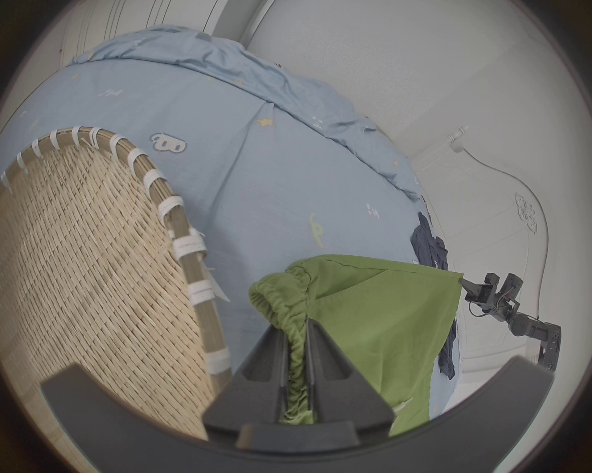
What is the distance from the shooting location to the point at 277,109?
1.077 ft

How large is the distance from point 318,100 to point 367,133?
0.224m

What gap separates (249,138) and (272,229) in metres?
0.164

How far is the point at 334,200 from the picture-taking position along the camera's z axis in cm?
27.9

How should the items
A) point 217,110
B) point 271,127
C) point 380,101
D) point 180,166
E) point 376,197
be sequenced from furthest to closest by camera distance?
1. point 380,101
2. point 376,197
3. point 271,127
4. point 217,110
5. point 180,166

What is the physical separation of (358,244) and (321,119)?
1.161 feet

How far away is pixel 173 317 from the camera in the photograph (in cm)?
8.7

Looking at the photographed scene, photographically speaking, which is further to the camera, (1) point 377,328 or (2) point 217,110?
(2) point 217,110

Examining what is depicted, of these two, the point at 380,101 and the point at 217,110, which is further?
the point at 380,101

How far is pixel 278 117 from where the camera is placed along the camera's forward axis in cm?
31.0

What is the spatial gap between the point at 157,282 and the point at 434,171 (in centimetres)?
138.6

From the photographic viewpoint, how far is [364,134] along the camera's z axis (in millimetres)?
466

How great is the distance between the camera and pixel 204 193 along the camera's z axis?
6.17 inches

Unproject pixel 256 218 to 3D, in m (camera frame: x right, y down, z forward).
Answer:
(-0.045, -0.021, 0.180)

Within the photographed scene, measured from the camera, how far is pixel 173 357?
0.076 m

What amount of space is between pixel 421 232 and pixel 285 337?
692mm

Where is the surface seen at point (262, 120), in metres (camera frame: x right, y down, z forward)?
(-0.065, -0.230, 0.270)

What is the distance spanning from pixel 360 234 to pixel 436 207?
3.148 feet

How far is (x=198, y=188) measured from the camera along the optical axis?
15.4 centimetres

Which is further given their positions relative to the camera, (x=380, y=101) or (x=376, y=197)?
(x=380, y=101)

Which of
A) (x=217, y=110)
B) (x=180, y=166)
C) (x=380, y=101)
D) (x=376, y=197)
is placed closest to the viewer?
(x=180, y=166)

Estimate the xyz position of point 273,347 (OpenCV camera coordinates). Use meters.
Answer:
(-0.010, 0.049, 0.062)

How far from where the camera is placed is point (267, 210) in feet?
0.633
